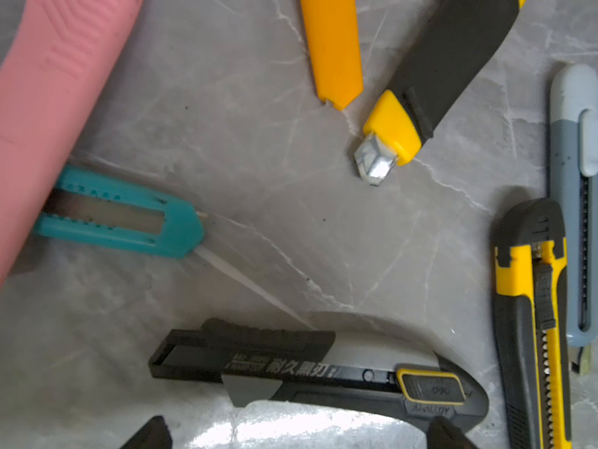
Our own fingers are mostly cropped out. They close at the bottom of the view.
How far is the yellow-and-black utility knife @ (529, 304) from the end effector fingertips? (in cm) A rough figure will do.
14 cm.

